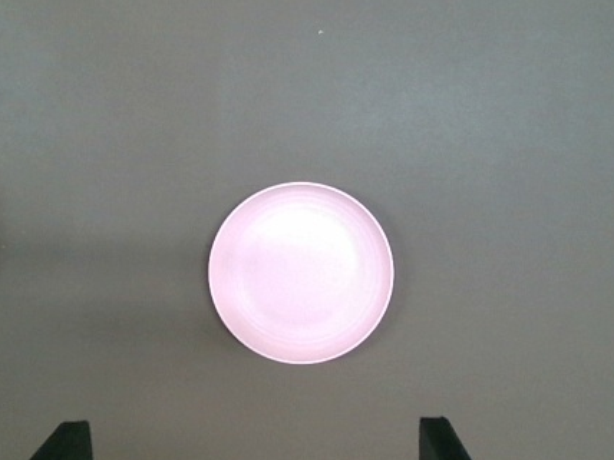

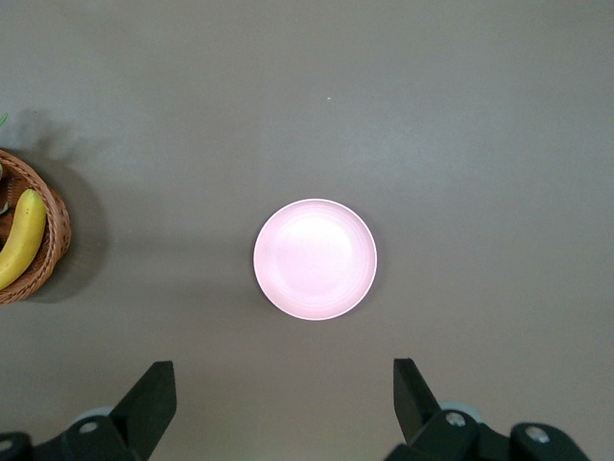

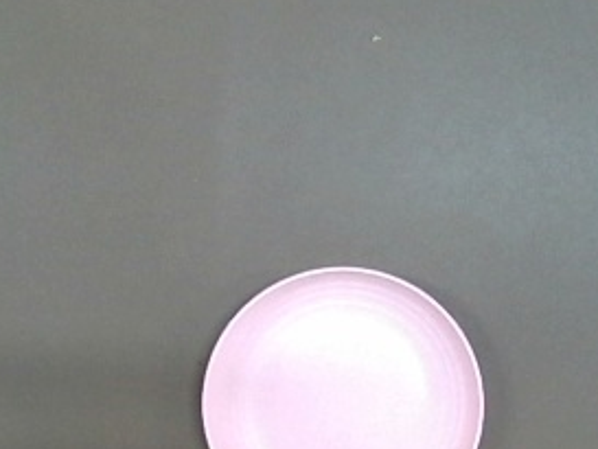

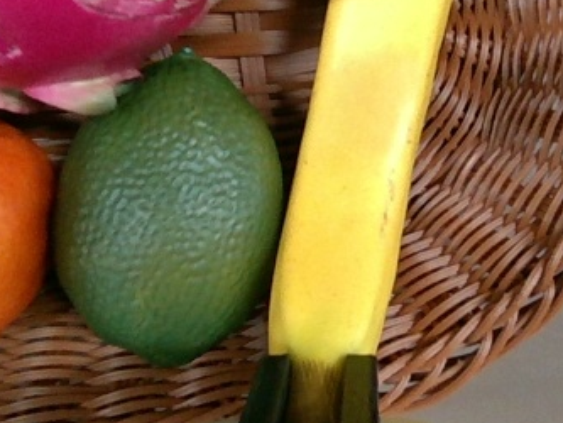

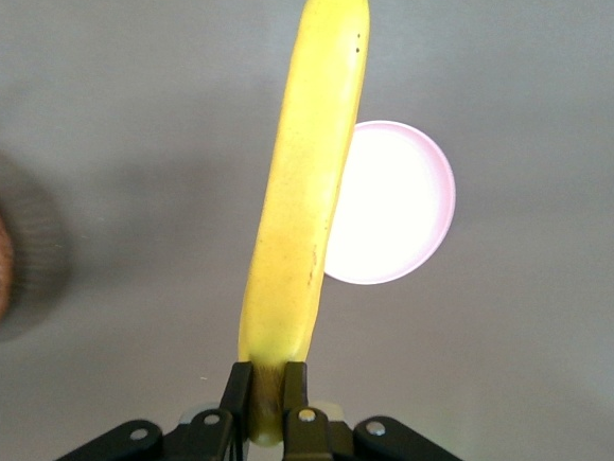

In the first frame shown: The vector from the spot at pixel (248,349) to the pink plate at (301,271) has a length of 4.3 in.
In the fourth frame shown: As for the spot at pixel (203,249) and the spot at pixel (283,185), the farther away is the spot at pixel (283,185).
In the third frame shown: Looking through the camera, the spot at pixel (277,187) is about 24.0 in away.
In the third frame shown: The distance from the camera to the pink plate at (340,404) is 23.4 in.
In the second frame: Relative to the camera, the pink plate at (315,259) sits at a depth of 23.9 in.
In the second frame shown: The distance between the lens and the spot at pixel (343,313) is 24.4 in.
